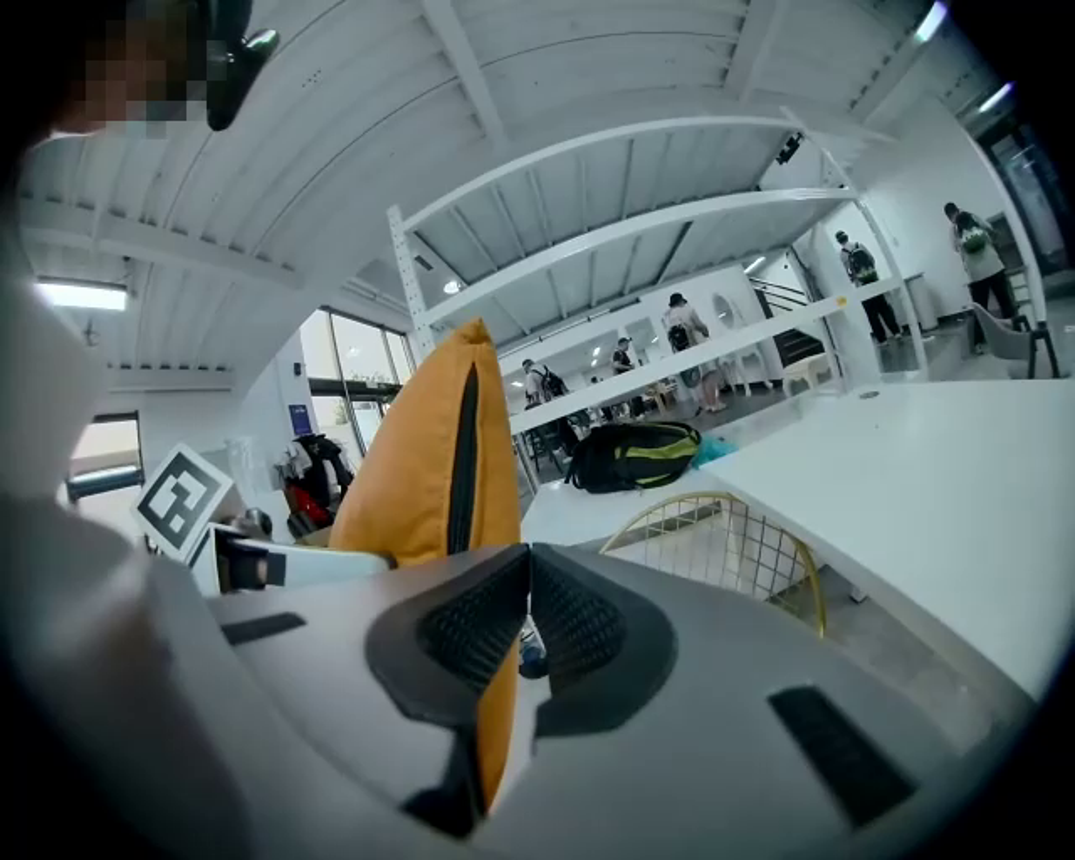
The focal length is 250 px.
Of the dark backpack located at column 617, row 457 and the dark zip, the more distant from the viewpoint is the dark backpack.
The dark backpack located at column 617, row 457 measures 20.3 centimeters across.
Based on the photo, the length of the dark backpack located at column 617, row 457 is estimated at 40.2 centimeters.
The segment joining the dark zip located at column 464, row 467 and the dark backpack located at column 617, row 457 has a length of 72.1 centimeters.
